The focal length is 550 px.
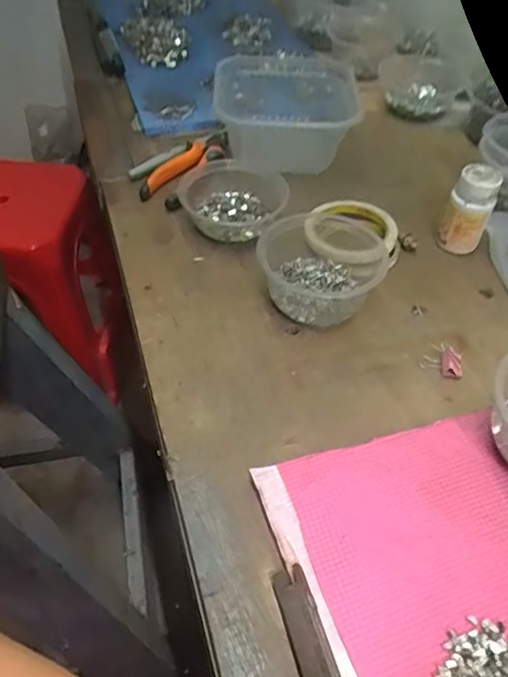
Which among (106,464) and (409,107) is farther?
(106,464)

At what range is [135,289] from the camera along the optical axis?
0.53m

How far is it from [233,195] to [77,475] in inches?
30.44

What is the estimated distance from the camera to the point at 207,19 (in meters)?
0.93

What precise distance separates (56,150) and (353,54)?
946 millimetres

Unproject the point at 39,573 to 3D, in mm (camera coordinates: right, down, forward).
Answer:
(-242, 265, 611)

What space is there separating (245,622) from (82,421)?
57.7cm

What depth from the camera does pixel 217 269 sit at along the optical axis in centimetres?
57.1

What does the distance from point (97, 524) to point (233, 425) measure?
74.2 centimetres

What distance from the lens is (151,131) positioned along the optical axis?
0.73 meters

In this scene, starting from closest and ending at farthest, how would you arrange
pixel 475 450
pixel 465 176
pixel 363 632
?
1. pixel 363 632
2. pixel 475 450
3. pixel 465 176

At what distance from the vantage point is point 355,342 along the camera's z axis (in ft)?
1.65

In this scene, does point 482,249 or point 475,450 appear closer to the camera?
point 475,450

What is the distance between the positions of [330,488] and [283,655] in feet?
0.37

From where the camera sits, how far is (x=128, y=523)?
3.122ft

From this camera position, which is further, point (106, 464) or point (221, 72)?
point (106, 464)

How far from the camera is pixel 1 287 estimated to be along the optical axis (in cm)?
64.7

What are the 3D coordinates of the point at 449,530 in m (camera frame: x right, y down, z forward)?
(0.136, 0.134, 0.384)

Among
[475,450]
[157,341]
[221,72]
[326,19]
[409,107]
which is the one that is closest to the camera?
[475,450]

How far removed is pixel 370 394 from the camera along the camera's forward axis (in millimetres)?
471

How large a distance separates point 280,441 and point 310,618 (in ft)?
0.45

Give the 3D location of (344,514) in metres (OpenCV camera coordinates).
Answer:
(0.064, 0.124, 0.388)

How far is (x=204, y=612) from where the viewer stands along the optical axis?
35.2 cm
